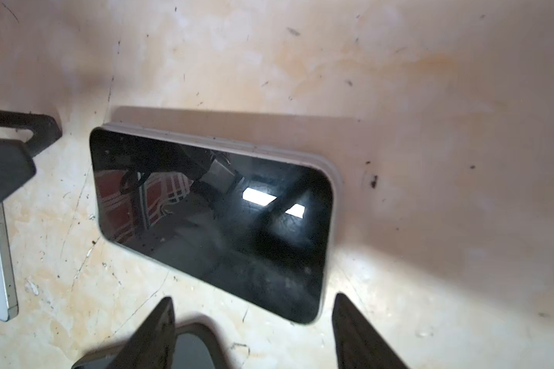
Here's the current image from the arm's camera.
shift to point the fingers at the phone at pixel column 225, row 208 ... 11 mm left / 12 mm up
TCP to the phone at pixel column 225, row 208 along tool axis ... 44 mm
